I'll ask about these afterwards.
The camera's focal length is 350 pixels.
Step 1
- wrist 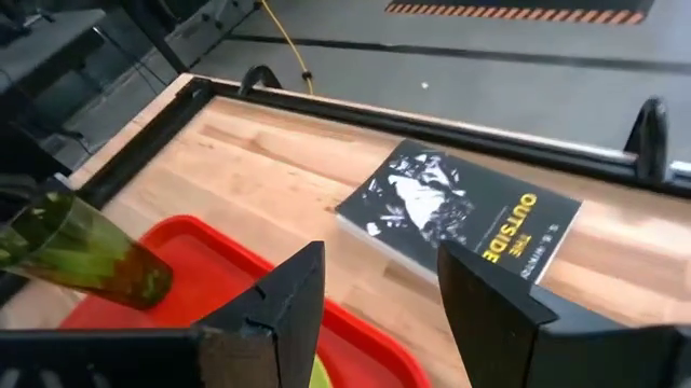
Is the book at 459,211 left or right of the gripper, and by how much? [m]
right by 0.100
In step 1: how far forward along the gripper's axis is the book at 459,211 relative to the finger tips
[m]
0.239
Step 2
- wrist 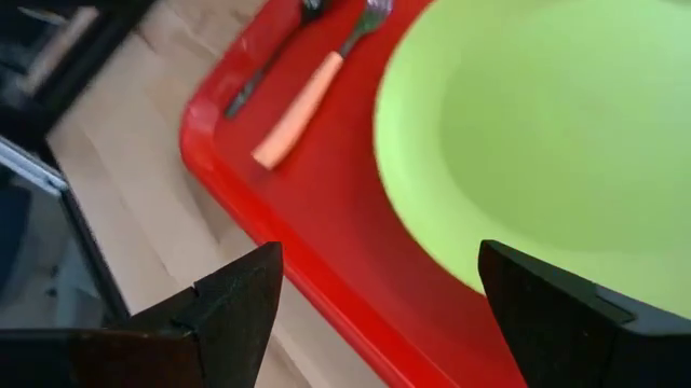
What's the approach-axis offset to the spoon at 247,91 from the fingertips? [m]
0.252
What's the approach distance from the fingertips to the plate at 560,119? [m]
0.118
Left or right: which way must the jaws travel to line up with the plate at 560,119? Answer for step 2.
right
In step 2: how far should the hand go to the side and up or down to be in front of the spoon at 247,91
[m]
left by 0.111 / up by 0.032
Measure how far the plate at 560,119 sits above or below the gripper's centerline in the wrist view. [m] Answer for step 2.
up by 0.025
